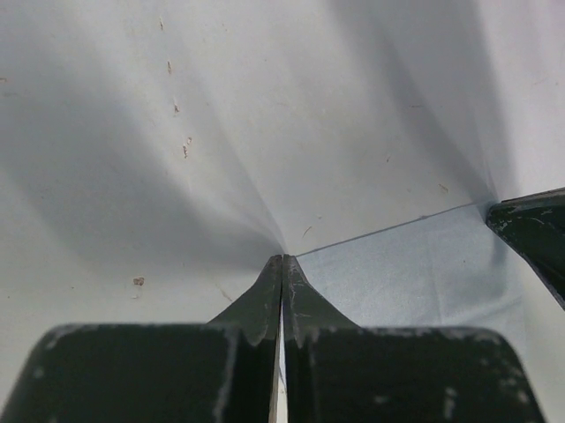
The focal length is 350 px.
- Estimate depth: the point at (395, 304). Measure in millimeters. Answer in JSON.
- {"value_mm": 171}
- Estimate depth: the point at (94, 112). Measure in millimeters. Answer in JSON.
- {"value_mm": 125}
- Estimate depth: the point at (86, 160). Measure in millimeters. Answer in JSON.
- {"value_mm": 127}
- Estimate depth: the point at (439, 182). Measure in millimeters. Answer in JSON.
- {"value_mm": 164}
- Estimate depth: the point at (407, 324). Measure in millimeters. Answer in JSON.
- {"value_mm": 175}
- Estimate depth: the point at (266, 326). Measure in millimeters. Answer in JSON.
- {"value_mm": 74}
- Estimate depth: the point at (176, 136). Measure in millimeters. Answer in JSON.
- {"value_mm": 133}
